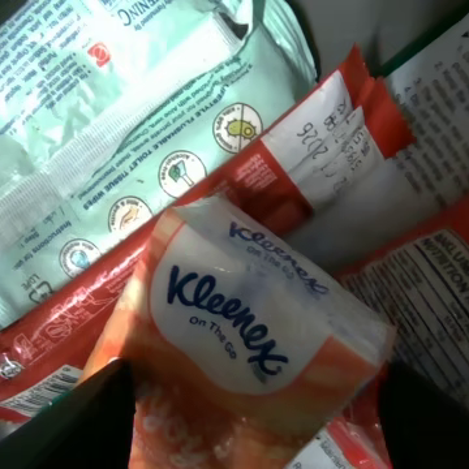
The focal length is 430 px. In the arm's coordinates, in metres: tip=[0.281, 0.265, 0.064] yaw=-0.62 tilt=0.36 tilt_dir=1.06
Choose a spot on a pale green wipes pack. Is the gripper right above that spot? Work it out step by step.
Pale green wipes pack: at (3, 162)
Spot straight below the gripper: (249, 384)
Gap right in the image ≈ -0.069 m
Gap up in the image ≈ 0.050 m
Image right, in the arm's axes = (cos(yaw), sin(yaw)) = (cos(-0.62), sin(-0.62)) = (0.814, -0.581)
Image up, in the arm's axes = (-sin(yaw), cos(yaw)) = (0.581, 0.814)
Move = gap right × image right + gap up × image up = -0.069 × (0.814, -0.581) + 0.050 × (0.581, 0.814) = (-0.027, 0.081) m
New position = tip + move = (0.281, 0.265) + (-0.027, 0.081) = (0.254, 0.346) m
Distance to move = √((-0.027)² + 0.081²) = 0.085 m
Lined up (within 0.02 m)? 0.085 ≥ 0.02, so no
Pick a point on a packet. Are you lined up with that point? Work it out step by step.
Packet: at (254, 345)
Spot straight below the gripper: (249, 384)
Gap right in the image ≈ 0.002 m
Gap up in the image ≈ 0.013 m
Image right, in the arm's axes = (cos(yaw), sin(yaw)) = (cos(-0.62), sin(-0.62)) = (0.814, -0.581)
Image up, in the arm's axes = (-sin(yaw), cos(yaw)) = (0.581, 0.814)
Move = gap right × image right + gap up × image up = 0.002 × (0.814, -0.581) + 0.013 × (0.581, 0.814) = (0.009, 0.009) m
New position = tip + move = (0.281, 0.265) + (0.009, 0.009) = (0.290, 0.274) m
Distance to move = √(0.009² + 0.009²) = 0.013 m
Lined up (within 0.02 m)? 0.013 < 0.02, so yes
